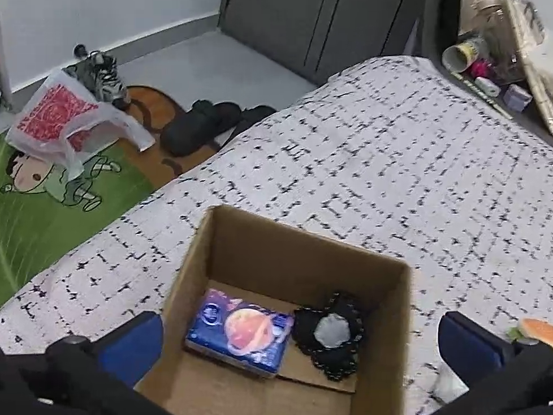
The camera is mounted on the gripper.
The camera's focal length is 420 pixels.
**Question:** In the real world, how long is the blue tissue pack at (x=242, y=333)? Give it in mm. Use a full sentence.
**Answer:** The physical length of the blue tissue pack at (x=242, y=333) comes to roughly 72 mm.

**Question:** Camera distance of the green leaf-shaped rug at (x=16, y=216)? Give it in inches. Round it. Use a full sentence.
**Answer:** From the lens, the green leaf-shaped rug at (x=16, y=216) is about 33 in away.

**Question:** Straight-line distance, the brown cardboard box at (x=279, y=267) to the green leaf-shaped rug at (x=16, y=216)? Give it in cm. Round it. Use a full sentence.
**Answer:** From the brown cardboard box at (x=279, y=267) to the green leaf-shaped rug at (x=16, y=216) it is 83 cm.

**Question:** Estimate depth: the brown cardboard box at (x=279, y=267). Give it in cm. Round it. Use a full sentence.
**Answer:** From the lens, the brown cardboard box at (x=279, y=267) is about 33 cm away.

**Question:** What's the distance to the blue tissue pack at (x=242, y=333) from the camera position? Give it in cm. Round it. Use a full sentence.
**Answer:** The blue tissue pack at (x=242, y=333) is at a depth of 30 cm.

